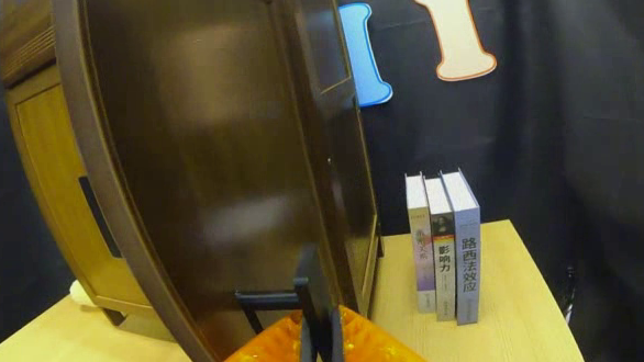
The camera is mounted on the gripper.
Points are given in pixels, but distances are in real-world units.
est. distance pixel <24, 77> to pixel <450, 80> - 91.6 cm
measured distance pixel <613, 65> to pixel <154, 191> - 80.3 cm
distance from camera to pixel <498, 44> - 77.6 cm
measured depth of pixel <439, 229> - 46.5 cm
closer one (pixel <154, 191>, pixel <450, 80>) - pixel <154, 191>
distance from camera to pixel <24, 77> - 35.6 cm
